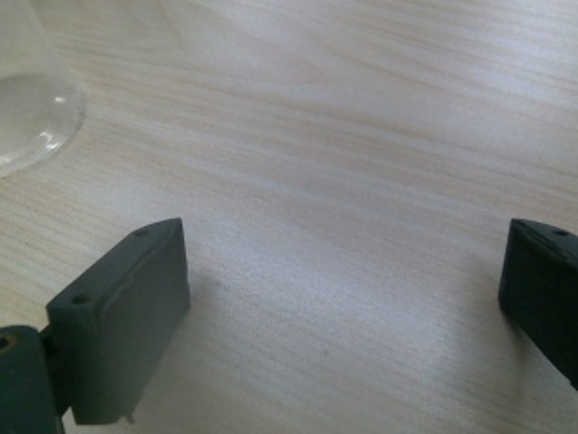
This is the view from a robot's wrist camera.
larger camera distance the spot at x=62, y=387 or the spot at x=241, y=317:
The spot at x=241, y=317
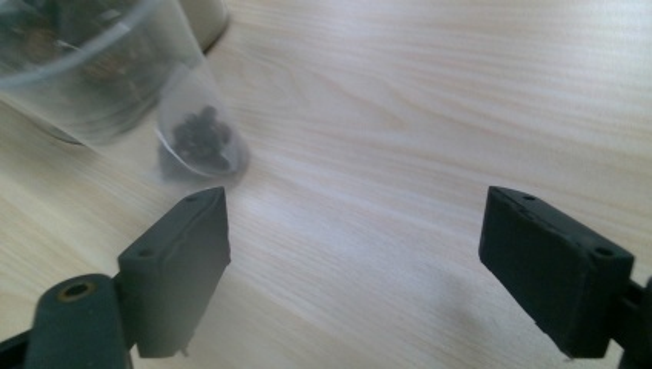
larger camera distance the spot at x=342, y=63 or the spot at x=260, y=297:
The spot at x=342, y=63
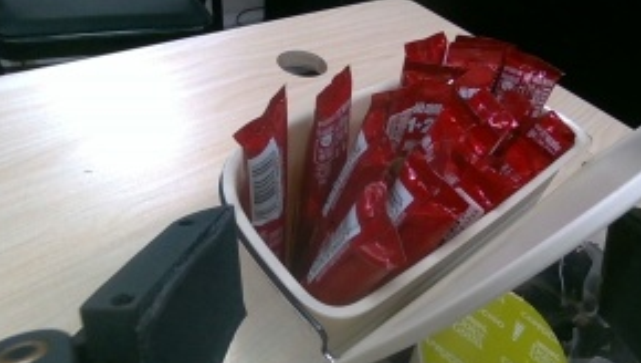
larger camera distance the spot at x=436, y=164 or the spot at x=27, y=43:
The spot at x=27, y=43
